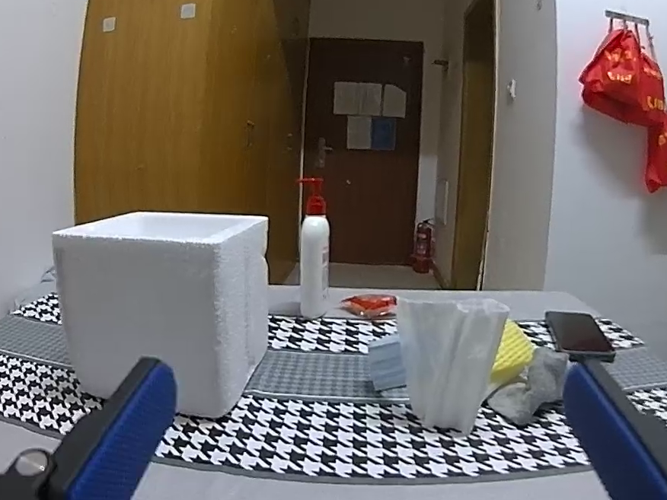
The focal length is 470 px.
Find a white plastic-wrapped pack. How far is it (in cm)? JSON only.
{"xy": [452, 361], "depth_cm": 37.7}
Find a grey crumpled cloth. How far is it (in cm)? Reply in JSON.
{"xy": [532, 384], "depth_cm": 39.7}
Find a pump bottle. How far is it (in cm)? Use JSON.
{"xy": [315, 255], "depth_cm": 64.9}
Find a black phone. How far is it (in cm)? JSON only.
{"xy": [578, 335], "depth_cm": 58.4}
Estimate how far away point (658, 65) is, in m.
1.47
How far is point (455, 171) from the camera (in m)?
3.22
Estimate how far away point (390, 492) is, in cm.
29.6
